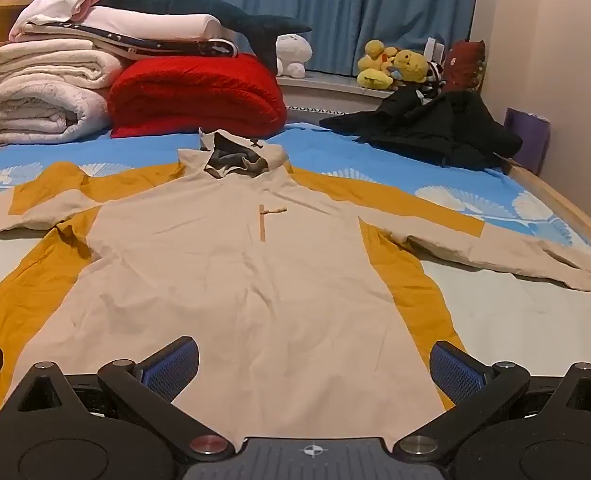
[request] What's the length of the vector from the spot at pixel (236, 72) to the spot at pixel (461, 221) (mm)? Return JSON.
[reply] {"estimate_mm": 759}
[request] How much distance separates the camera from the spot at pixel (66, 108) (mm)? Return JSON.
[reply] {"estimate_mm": 910}
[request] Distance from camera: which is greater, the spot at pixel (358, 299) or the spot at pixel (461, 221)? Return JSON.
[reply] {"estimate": "spot at pixel (461, 221)"}
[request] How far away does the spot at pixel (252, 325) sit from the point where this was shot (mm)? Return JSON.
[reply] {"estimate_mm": 363}
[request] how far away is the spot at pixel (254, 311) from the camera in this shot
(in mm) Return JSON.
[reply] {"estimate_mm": 381}
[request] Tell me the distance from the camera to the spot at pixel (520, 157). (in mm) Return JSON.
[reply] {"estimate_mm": 1309}
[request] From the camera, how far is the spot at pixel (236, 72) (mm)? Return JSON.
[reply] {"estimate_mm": 977}
